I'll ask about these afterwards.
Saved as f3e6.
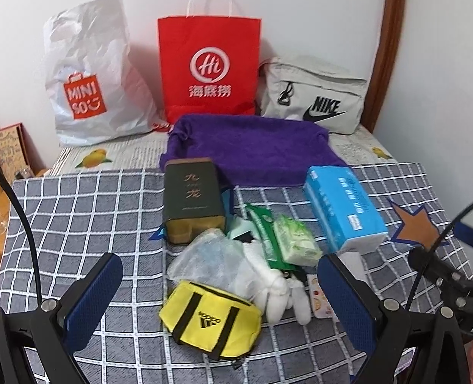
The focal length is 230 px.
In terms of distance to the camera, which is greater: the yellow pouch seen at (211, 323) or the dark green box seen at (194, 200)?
The dark green box
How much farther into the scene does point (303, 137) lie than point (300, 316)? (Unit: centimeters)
About 30.4 cm
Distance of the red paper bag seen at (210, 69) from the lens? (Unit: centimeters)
About 47.4 cm
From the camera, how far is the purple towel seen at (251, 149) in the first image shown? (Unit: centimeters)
About 49.9 cm
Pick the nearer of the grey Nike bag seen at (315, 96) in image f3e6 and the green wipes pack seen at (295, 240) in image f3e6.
The green wipes pack
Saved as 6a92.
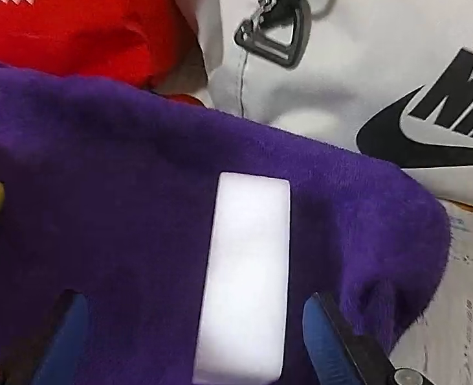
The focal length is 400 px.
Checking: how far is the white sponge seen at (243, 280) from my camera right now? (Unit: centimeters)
About 14.1 cm
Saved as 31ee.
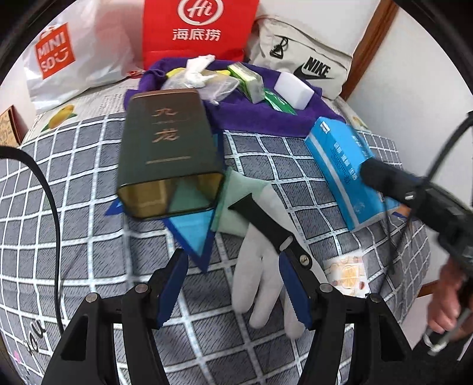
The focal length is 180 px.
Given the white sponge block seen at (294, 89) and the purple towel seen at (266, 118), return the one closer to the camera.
The purple towel
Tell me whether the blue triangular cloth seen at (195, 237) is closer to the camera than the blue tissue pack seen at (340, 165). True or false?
True
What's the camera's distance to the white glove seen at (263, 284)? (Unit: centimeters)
About 13.6 cm
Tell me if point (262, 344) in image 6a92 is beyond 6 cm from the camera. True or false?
True
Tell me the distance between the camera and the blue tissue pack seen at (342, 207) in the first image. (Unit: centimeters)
About 32.3 cm
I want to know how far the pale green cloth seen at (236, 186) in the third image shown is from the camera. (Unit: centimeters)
About 17.9 cm
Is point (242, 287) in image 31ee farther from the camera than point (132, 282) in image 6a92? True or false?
False
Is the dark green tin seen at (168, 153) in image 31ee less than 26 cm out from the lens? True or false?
True
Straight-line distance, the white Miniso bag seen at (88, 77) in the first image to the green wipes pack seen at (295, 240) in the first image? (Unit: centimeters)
About 46.0 cm
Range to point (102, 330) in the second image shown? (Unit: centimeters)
About 17.3 cm
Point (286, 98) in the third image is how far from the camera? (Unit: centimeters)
About 31.0 cm
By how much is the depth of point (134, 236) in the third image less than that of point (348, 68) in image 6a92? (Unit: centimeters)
3.4 cm
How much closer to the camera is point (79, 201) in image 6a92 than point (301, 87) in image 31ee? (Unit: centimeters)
6.2 cm
